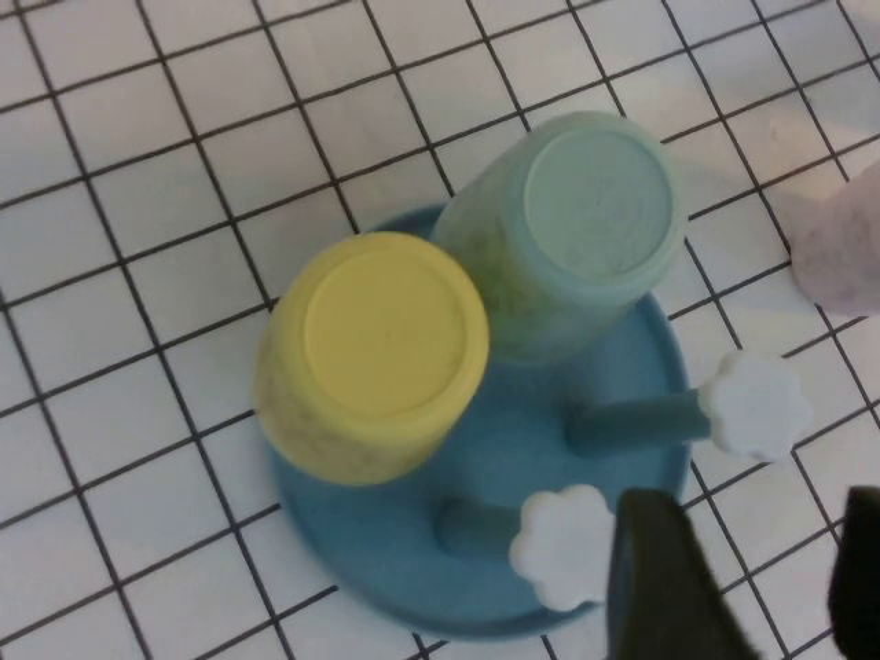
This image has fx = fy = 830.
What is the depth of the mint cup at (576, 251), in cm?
25.2
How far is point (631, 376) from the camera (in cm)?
38.4
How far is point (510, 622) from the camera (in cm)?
35.4
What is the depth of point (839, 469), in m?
0.40
